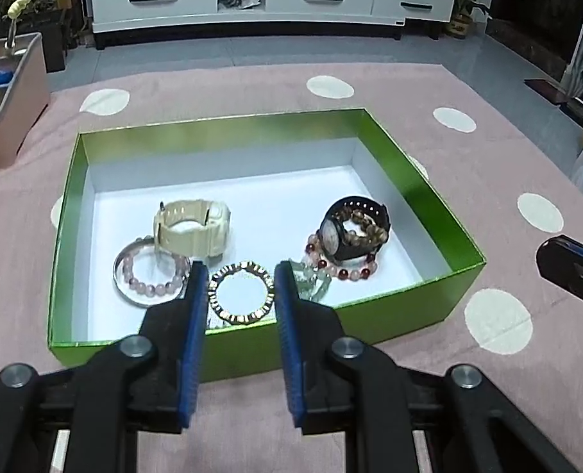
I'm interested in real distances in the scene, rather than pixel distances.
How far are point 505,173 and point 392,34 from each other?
1.918m

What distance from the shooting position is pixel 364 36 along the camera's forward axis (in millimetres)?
1992

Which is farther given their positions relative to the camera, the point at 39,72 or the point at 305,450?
the point at 39,72

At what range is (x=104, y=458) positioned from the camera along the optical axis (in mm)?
52

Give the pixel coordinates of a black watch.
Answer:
[358, 228]

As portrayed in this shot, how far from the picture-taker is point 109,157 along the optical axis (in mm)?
322

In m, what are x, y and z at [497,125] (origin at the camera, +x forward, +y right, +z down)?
(0.549, 0.333, -0.161)

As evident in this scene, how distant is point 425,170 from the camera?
17.36 inches

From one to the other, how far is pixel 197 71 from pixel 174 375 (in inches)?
20.97

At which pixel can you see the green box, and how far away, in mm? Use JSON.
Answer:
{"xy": [444, 207], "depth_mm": 286}

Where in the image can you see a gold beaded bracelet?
(240, 294)

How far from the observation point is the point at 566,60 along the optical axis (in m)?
1.946

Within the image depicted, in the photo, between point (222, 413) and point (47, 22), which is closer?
point (222, 413)

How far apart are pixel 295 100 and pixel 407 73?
251mm

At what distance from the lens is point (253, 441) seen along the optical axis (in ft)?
0.745

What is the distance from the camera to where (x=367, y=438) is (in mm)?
63

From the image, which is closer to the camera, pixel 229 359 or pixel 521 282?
pixel 229 359

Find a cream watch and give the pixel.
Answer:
(190, 225)

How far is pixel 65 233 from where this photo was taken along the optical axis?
0.235 m

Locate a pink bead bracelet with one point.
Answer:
[149,272]

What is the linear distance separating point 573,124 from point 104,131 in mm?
2203

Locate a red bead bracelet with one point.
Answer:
(341,270)

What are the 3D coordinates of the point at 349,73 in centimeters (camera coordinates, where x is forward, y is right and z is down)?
(57.3, 9.5, -25.0)
